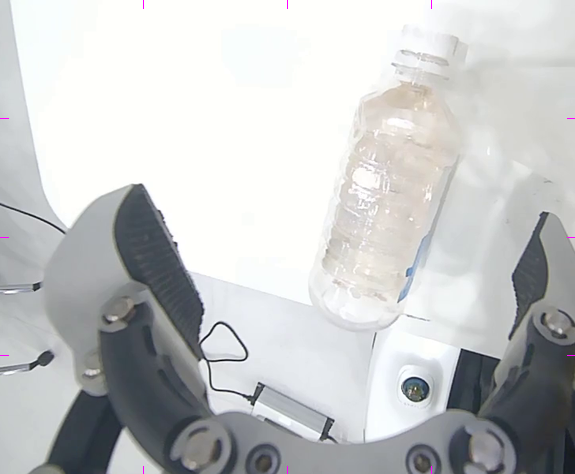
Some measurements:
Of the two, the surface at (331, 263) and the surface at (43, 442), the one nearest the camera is the surface at (331, 263).
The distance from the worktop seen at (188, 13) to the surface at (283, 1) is seven centimetres.
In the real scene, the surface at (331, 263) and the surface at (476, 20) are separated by sixteen centimetres, point to point.
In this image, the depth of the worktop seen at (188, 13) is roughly twenty-five centimetres.
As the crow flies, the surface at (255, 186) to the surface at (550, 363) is twenty-five centimetres.
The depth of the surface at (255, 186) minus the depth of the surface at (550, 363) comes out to twenty-two centimetres.
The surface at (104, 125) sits thirty-three centimetres from the camera.
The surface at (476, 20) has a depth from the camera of nineteen centimetres.
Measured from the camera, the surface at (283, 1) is twenty-three centimetres away.
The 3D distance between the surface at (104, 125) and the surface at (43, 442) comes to two hundred thirty centimetres.
